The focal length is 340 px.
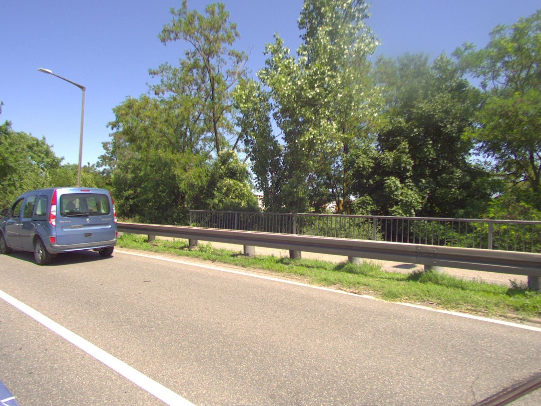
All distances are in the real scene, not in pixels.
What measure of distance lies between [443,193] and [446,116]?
8.22ft

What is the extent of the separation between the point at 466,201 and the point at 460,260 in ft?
25.2

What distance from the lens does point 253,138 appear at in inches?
464

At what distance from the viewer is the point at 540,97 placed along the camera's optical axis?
9272mm

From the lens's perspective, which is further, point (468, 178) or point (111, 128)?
point (111, 128)

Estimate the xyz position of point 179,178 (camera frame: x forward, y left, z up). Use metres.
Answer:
(14.48, 3.97, 1.06)

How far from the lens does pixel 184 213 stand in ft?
51.8

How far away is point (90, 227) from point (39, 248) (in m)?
1.58

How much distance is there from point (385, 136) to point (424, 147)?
2.00 meters

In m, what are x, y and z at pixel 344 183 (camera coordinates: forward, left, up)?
(17.91, -3.83, 0.99)

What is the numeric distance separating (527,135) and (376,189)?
4.62 metres

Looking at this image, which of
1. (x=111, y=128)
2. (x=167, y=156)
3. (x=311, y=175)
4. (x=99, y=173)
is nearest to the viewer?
(x=311, y=175)

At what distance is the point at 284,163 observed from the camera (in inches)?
441

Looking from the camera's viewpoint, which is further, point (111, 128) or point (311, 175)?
point (111, 128)

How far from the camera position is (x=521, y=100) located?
8.88 meters

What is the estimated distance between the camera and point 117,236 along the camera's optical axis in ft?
25.0

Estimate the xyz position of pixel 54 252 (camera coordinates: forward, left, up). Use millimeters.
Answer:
(6937, 4622, -1026)

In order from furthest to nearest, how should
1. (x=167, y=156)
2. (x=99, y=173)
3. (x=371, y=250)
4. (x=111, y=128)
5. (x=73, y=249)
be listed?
(x=111, y=128)
(x=99, y=173)
(x=167, y=156)
(x=73, y=249)
(x=371, y=250)

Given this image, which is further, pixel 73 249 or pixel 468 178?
pixel 468 178

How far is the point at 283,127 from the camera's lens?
10.1 meters

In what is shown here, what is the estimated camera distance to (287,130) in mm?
10539

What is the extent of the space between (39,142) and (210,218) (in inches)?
1768

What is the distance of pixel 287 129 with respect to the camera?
10.1 metres
